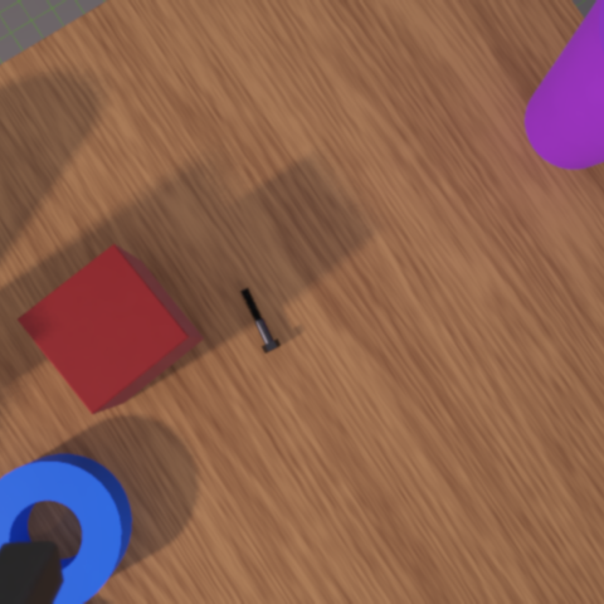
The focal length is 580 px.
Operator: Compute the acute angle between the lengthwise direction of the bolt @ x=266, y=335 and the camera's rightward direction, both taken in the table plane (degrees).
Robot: Approx. 64 deg.
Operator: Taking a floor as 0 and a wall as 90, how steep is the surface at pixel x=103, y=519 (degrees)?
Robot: Approx. 0 deg.
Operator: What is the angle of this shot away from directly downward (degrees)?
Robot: Approx. 5 deg.
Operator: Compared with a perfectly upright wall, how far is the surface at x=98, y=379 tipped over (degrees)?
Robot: Approx. 90 deg.
